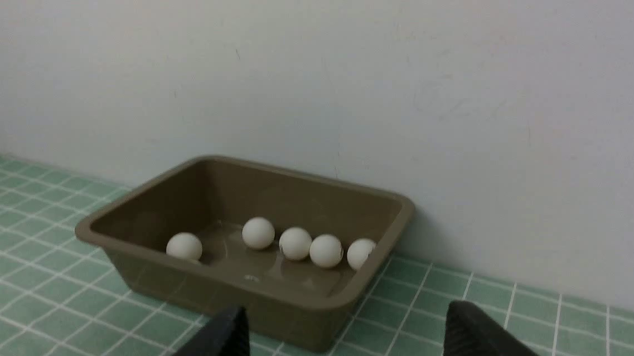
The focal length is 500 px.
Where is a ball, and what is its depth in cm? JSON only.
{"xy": [327, 248], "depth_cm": 45.3}
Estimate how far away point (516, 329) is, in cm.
39.0
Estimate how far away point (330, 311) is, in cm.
34.1
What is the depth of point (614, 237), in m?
0.424
